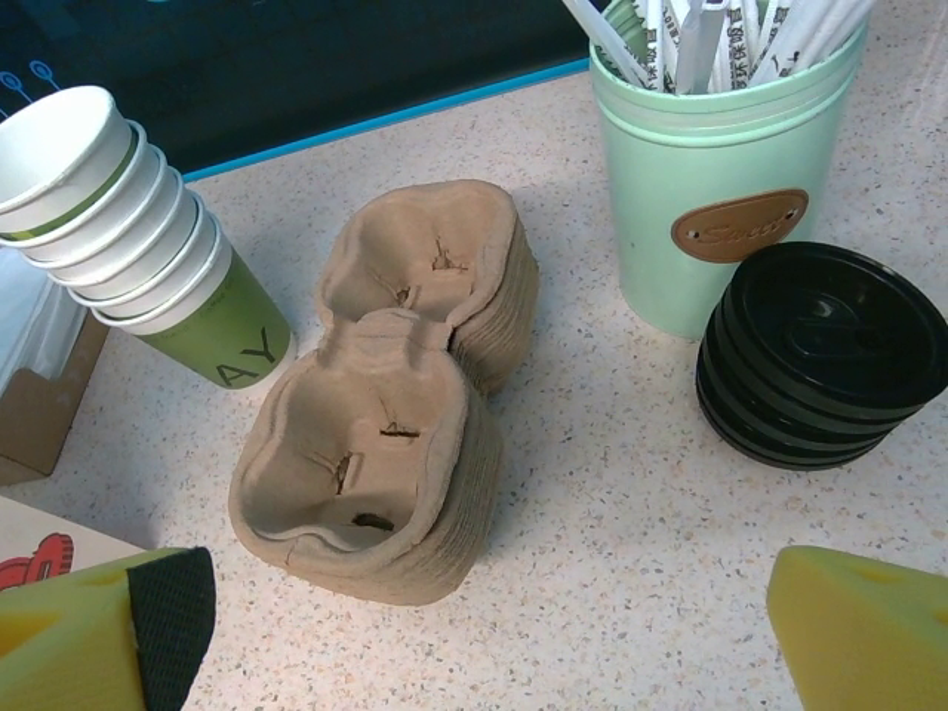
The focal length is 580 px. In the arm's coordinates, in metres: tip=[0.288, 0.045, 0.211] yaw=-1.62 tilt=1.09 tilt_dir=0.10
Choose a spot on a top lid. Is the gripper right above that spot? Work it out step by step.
Top lid: at (848, 329)
Where the gripper would land: (611, 695)
Gap right in the picture: about 0.127 m
Gap up in the picture: about 0.131 m
Picture right, in the arm's axes = (cos(yaw), sin(yaw)) = (cos(-1.62), sin(-1.62)) = (-0.049, -0.999)
Picture up, in the arm's axes = (-sin(yaw), cos(yaw)) = (0.999, -0.049)
Move = gap right * picture right + gap up * picture up = 0.127 * (-0.049, -0.999) + 0.131 * (0.999, -0.049) = (0.125, -0.133) m
Goal = tip + move = (0.288, 0.045) + (0.125, -0.133) = (0.413, -0.088) m
Distance to move = sqrt(0.125^2 + (-0.133)^2) = 0.183 m
Lined up (within 0.02 m)? 0.183 >= 0.02, so no
